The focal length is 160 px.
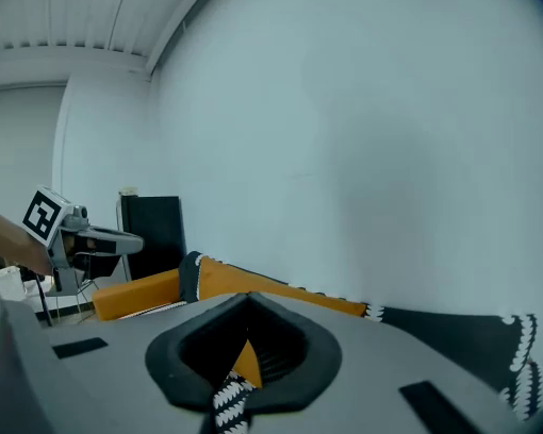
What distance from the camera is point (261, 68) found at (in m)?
0.499

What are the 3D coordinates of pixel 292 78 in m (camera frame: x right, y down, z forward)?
(0.082, -0.464, 0.441)

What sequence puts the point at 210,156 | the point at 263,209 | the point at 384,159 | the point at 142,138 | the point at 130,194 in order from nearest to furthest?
the point at 384,159 → the point at 263,209 → the point at 210,156 → the point at 130,194 → the point at 142,138

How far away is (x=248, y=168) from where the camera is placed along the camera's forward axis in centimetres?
61.1

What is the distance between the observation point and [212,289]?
481mm

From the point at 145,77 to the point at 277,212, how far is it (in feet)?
7.642

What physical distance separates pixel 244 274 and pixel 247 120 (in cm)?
57.4

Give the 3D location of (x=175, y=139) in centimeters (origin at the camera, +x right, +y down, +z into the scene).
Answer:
(-70.6, -57.8, 99.7)

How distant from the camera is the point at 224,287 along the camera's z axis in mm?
455

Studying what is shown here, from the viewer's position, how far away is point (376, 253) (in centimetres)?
38.5

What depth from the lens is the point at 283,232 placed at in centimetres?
55.3

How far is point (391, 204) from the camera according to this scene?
353mm

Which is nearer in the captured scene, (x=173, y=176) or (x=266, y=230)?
(x=266, y=230)

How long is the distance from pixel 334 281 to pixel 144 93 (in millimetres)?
2419

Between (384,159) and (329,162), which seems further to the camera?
(329,162)

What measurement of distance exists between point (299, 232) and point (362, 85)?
1.521 ft

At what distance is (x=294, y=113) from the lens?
0.465 m
